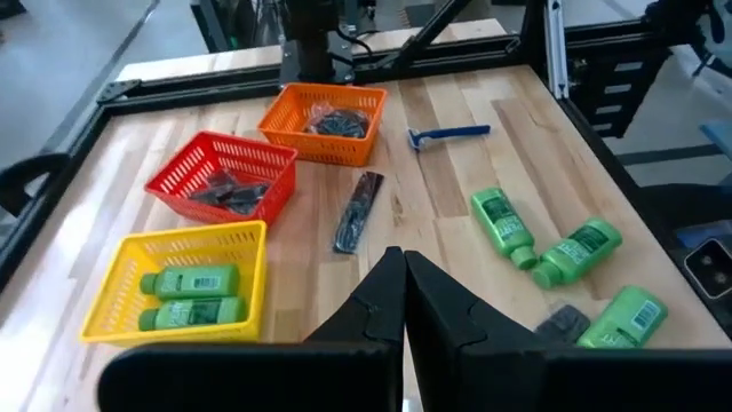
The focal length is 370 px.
Input: The green mini bottle seen at 511,239, length end to end? Roughly is fine.
Output: Roughly 12 centimeters.
Input: How far away from the viewer does the yellow basket sit? Roughly is fine.
Output: Roughly 45 centimeters.
Input: Camera distance of the green mini bottle seen at 511,239? Roughly is fine.
Output: Roughly 44 centimeters.
Input: I'd like to know the width of the green mini bottle seen at 511,239. Roughly is fine.
Output: Roughly 4 centimeters.
